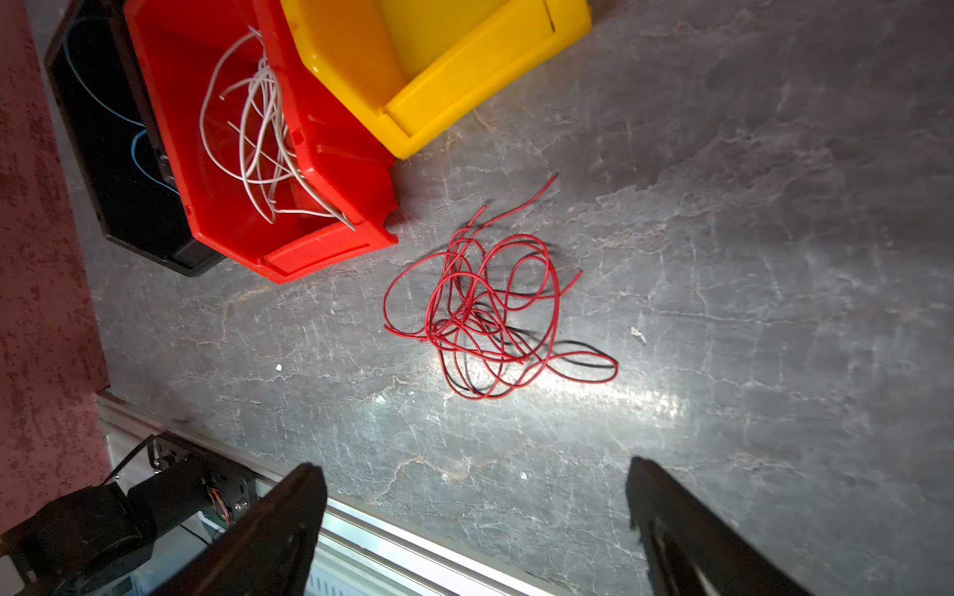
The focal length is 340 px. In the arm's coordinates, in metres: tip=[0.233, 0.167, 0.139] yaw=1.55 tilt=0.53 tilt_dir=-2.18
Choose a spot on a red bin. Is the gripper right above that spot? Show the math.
Red bin: at (184, 34)
Going straight down, the gripper lands at: (563, 341)
Gap right in the picture ≈ -0.254 m
Gap up in the picture ≈ 0.186 m
Picture right, in the arm's axes = (cos(yaw), sin(yaw)) = (cos(1.55), sin(1.55)) = (0.021, 1.000)
Picture up, in the arm's axes = (-sin(yaw), cos(yaw)) = (-1.000, 0.021)
Move = gap right * picture right + gap up * picture up = -0.254 * (0.021, 1.000) + 0.186 * (-1.000, 0.021) = (-0.191, -0.250) m
Goal = tip + move = (0.233, 0.167) + (-0.191, -0.250) = (0.042, -0.083) m
Length of the move = sqrt((-0.191)^2 + (-0.250)^2) = 0.315 m
Lined up (within 0.02 m)? 0.315 >= 0.02, so no
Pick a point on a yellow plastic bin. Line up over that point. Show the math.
Yellow plastic bin: at (412, 60)
Going straight down, the gripper lands at: (563, 341)
Gap right in the picture ≈ -0.103 m
Gap up in the picture ≈ 0.165 m
Picture right, in the arm's axes = (cos(yaw), sin(yaw)) = (cos(1.55), sin(1.55)) = (0.021, 1.000)
Picture up, in the arm's axes = (-sin(yaw), cos(yaw)) = (-1.000, 0.021)
Move = gap right * picture right + gap up * picture up = -0.103 * (0.021, 1.000) + 0.165 * (-1.000, 0.021) = (-0.167, -0.100) m
Goal = tip + move = (0.233, 0.167) + (-0.167, -0.100) = (0.066, 0.067) m
Length of the move = sqrt((-0.167)^2 + (-0.100)^2) = 0.195 m
Lined up to begin with (within 0.02 m)? 0.195 >= 0.02, so no
